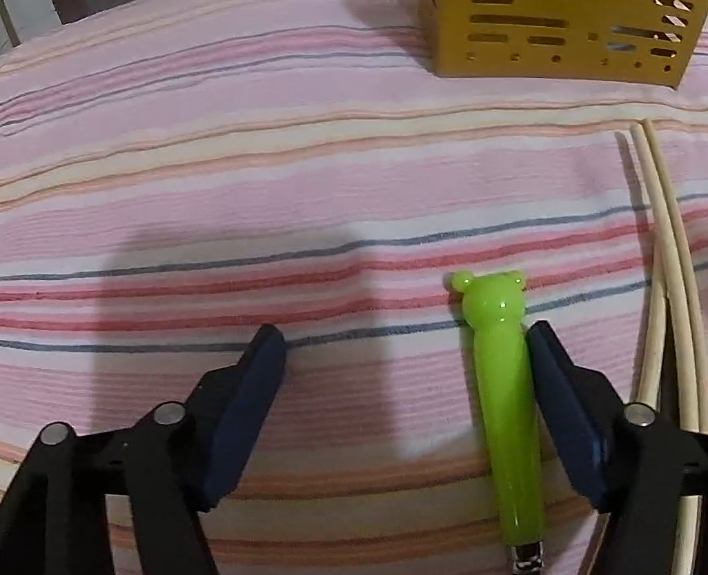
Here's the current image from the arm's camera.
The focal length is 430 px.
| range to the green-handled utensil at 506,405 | 10.3 cm |
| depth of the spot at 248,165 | 16.2 cm |
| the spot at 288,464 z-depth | 11.2 cm |
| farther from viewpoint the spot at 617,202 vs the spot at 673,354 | the spot at 617,202 |
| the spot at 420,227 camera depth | 14.2 cm |
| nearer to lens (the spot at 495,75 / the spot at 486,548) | the spot at 486,548 |
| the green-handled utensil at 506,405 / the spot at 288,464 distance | 6.1 cm |
